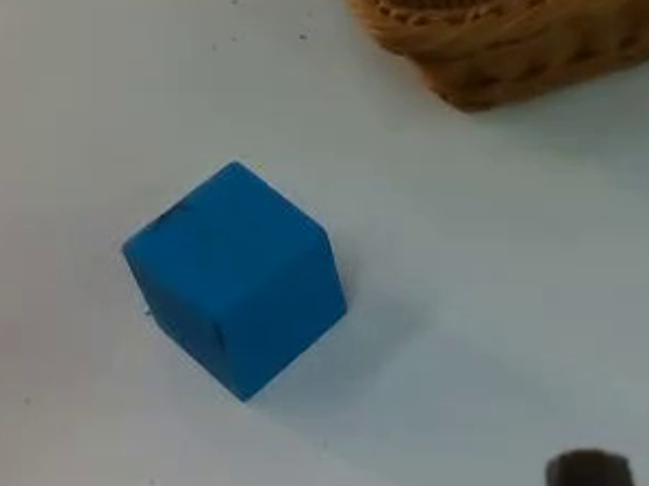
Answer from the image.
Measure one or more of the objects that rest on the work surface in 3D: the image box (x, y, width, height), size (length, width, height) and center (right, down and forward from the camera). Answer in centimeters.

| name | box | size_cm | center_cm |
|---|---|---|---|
| blue cube | [124, 163, 221, 236] | [5.2, 5.0, 5.0] | [-2.8, 1.6, 45.9] |

